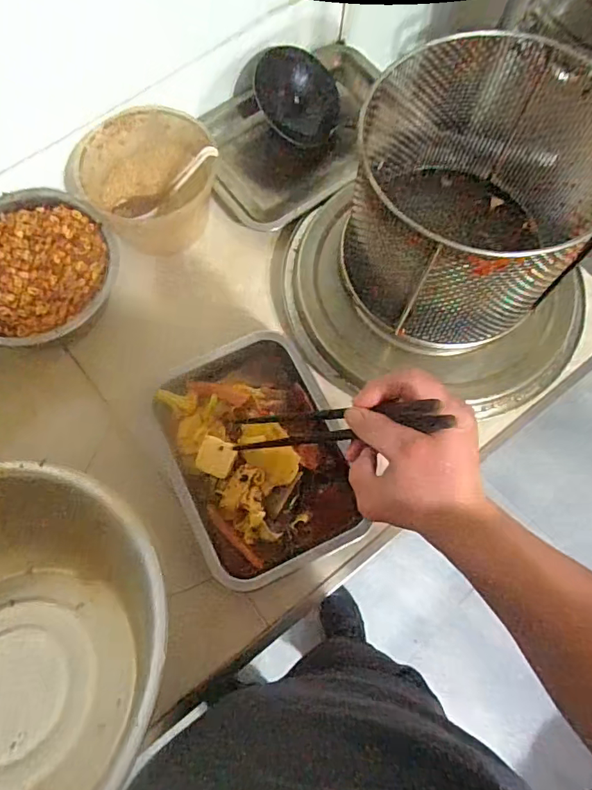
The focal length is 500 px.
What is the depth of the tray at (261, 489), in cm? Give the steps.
Edge pixels: (213, 351), (305, 565)
Real size ≈ 25.7 cm
Size in pixels = √((305 - 213)² + (565 - 351)²) = 233 px
Depth = focal length · real size / size in pixels = 500 · 25.7 / 233 = 55.2 cm
